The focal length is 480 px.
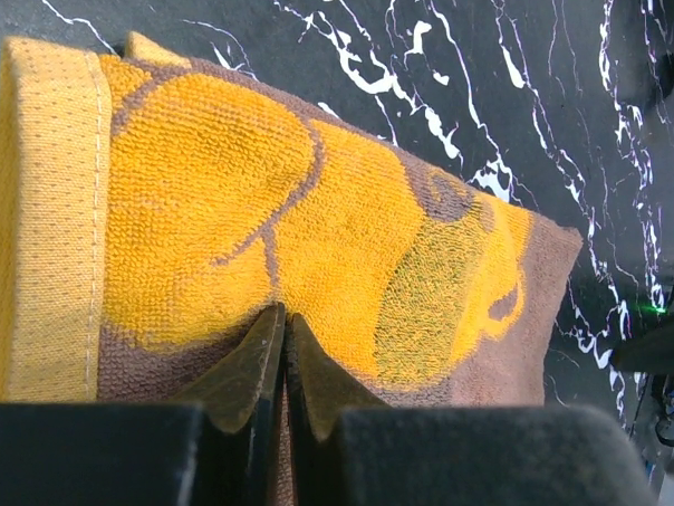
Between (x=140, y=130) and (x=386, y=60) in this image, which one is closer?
(x=140, y=130)

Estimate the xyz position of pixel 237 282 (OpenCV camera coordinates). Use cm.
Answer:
(-2.7, 0.8, 12.7)

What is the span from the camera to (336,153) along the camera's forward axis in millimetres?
139

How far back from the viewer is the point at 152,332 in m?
0.111

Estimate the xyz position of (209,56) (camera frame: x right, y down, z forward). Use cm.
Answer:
(-3.6, -5.5, 13.3)

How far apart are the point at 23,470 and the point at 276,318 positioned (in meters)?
0.098

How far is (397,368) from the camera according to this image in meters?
0.175

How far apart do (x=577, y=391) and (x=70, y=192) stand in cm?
34.8

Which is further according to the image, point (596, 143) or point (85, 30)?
point (596, 143)

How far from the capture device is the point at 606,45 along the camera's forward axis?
337mm

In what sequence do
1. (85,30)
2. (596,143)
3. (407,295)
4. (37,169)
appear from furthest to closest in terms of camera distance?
(596,143) > (407,295) > (85,30) > (37,169)

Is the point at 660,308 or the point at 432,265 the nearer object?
the point at 432,265

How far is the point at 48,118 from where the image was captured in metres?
0.086

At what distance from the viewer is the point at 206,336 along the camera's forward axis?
122 millimetres

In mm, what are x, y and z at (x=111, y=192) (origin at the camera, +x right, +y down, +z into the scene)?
(-48, -13, 98)

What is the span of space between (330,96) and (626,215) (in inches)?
12.31

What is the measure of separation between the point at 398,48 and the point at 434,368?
0.123m

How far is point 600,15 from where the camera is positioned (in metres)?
0.327

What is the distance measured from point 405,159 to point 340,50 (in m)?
0.044

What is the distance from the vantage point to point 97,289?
0.096 meters

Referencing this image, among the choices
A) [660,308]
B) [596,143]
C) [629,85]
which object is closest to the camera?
[596,143]

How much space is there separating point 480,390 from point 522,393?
4.8 cm

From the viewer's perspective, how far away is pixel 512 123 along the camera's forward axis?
0.837 ft
